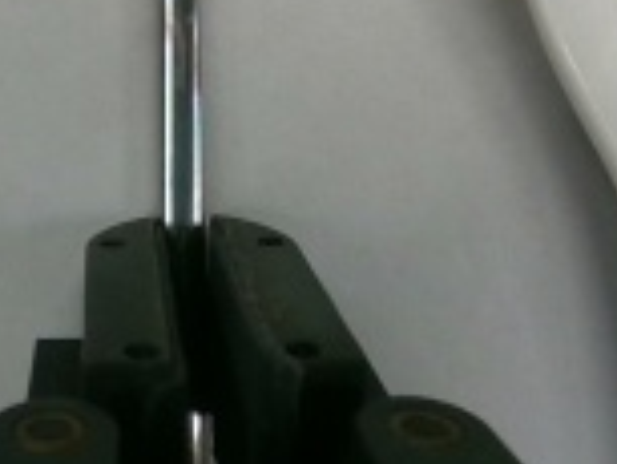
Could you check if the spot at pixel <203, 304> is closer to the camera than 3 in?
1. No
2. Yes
1
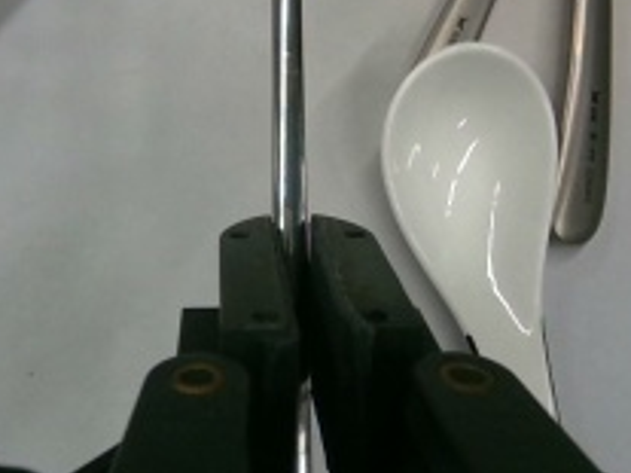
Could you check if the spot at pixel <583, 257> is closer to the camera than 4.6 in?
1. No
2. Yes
1
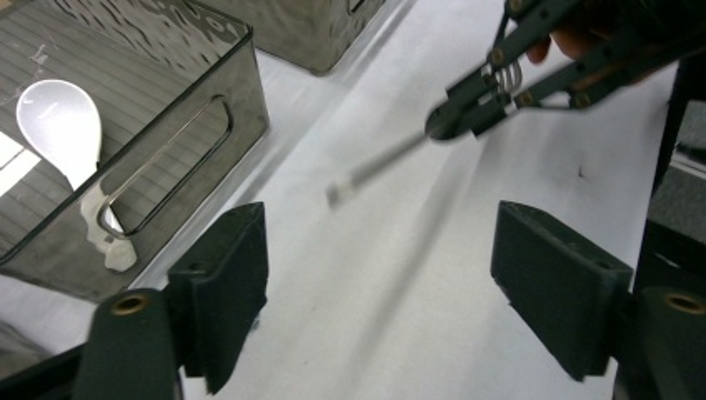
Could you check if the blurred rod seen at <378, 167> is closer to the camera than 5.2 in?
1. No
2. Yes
1
